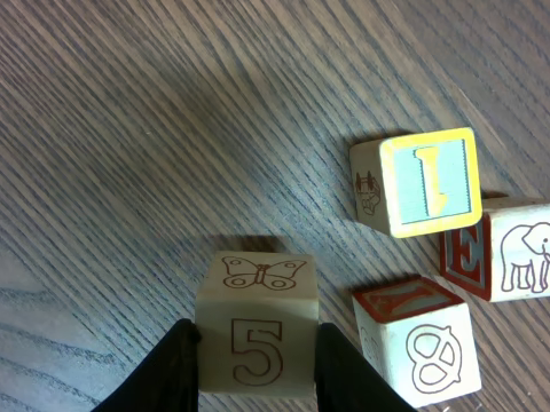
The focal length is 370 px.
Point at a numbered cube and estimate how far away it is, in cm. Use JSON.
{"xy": [256, 315], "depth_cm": 8.7}
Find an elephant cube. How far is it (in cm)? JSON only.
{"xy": [511, 256], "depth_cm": 11.4}
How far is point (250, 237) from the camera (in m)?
0.137
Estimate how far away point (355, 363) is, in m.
0.071
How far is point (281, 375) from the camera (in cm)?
8.8
